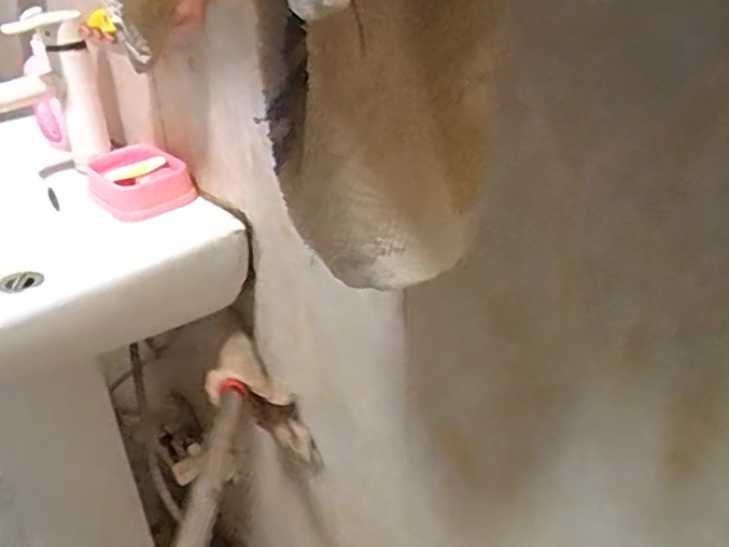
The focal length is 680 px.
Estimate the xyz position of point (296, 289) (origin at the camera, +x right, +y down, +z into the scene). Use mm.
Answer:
(-71, 16, 711)

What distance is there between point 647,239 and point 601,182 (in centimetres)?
4.4

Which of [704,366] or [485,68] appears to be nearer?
[485,68]

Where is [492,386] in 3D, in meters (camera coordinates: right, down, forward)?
(0.101, 0.089, 0.539)

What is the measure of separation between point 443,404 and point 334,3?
441 millimetres

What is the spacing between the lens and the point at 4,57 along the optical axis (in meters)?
1.333

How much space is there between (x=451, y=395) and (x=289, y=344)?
24.4 centimetres

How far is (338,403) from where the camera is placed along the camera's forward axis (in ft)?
2.485

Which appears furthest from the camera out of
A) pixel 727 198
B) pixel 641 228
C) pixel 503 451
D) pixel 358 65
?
pixel 503 451

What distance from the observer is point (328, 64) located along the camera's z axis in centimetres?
28.7

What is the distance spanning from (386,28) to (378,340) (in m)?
0.397

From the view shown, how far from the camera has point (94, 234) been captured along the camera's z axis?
3.033ft

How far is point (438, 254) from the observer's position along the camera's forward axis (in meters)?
0.339

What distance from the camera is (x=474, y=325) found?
1.696 ft

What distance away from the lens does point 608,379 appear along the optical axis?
44.2cm

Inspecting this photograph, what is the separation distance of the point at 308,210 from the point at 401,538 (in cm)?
54.3

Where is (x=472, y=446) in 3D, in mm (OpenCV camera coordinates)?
(95, 153, 603)

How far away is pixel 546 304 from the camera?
0.453 meters

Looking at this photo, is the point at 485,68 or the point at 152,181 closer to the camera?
the point at 485,68

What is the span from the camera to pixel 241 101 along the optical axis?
2.091 ft

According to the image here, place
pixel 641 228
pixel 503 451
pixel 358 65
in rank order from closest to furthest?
pixel 358 65, pixel 641 228, pixel 503 451

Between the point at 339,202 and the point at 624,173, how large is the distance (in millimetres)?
171
